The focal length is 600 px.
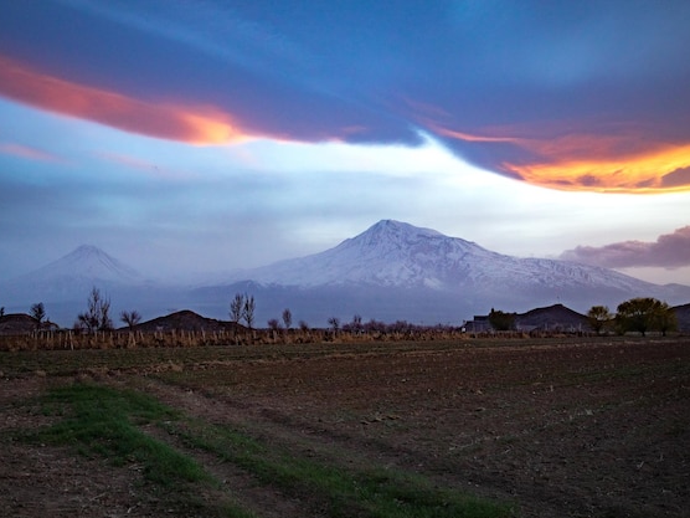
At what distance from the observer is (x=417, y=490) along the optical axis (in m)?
9.76

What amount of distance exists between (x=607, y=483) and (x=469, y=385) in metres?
14.4

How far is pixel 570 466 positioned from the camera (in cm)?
1167

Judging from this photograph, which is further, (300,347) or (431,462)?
(300,347)

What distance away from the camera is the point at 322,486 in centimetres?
991

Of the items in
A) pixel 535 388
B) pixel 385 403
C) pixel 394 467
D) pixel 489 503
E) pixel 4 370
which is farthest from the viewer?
pixel 4 370

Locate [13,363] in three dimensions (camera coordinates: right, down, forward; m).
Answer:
(-19.64, 6.19, 34.91)

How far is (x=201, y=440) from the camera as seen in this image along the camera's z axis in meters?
13.5

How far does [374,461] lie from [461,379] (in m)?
16.1

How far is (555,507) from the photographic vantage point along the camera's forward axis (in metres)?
9.26

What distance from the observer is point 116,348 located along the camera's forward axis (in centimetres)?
5338

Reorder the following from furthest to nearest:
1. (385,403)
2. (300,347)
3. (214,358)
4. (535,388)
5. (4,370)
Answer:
(300,347) > (214,358) > (4,370) > (535,388) > (385,403)

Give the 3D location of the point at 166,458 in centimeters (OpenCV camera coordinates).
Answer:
(-338, 380, 1129)

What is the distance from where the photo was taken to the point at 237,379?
28.1 m

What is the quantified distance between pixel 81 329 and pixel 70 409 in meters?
59.1

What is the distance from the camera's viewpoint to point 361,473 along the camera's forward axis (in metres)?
10.9

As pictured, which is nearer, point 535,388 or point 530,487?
point 530,487

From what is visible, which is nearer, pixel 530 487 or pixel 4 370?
pixel 530 487

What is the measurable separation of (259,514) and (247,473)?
2392mm

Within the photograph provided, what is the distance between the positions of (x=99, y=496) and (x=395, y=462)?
18.4 feet

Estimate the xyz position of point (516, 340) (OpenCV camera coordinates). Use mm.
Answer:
(22677, 10860, 79879)

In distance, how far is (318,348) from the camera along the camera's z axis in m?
56.0

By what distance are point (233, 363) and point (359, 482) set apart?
1112 inches
